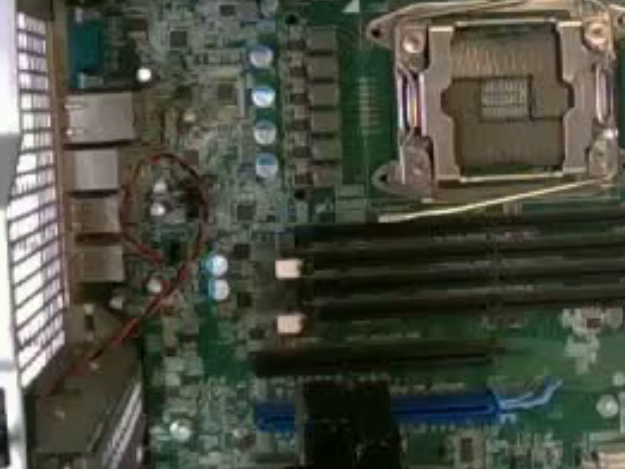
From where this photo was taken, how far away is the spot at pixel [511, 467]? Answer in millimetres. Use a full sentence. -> The spot at pixel [511, 467] has a depth from the camera of 376 mm.
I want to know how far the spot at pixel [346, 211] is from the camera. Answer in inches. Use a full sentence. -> The depth of the spot at pixel [346, 211] is 14.2 in.
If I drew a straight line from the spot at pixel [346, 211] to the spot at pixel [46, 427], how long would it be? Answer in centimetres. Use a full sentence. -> The actual distance between the spot at pixel [346, 211] and the spot at pixel [46, 427] is close to 13.9 cm.
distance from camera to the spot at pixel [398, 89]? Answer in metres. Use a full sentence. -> The camera is separated from the spot at pixel [398, 89] by 0.352 m.
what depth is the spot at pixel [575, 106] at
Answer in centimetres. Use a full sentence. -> Seen from the camera, the spot at pixel [575, 106] lies at a depth of 35.4 cm.
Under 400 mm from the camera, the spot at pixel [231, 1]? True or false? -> true
